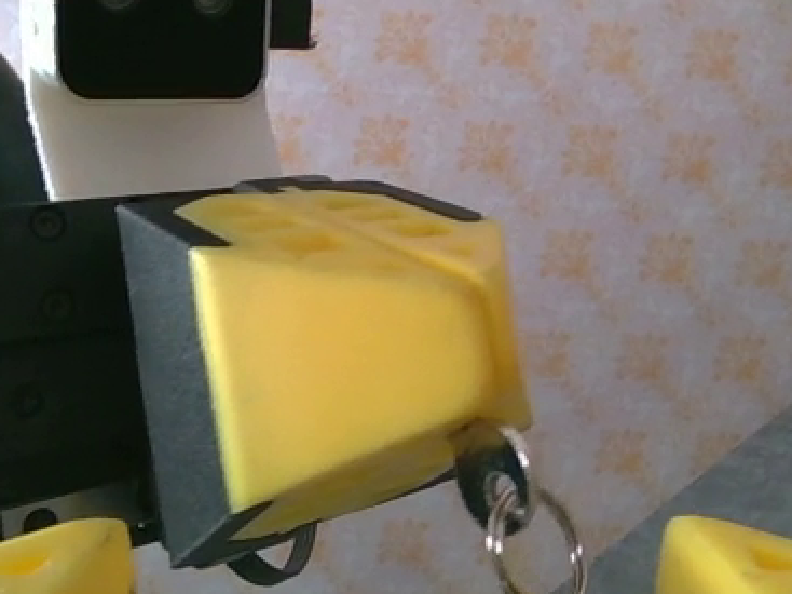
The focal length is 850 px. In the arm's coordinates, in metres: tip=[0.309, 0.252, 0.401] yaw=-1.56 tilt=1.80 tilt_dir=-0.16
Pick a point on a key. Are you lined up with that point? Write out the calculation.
Key: at (497, 476)
Spot straight below the gripper: below the picture
Gap right in the picture ≈ 0.013 m
Gap up in the picture ≈ 0.011 m
Picture right, in the arm's axes = (cos(yaw), sin(yaw)) = (cos(-1.56), sin(-1.56)) = (0.011, -1.000)
Picture up, in the arm's axes = (-sin(yaw), cos(yaw)) = (1.000, 0.011)
Move = gap right * picture right + gap up * picture up = 0.013 * (0.011, -1.000) + 0.011 * (1.000, 0.011) = (0.011, -0.013) m
New position = tip + move = (0.309, 0.252) + (0.011, -0.013) = (0.320, 0.239) m
Length of the move = sqrt(0.011^2 + (-0.013)^2) = 0.017 m
Lined up (within 0.02 m)? 0.017 < 0.02, so yes
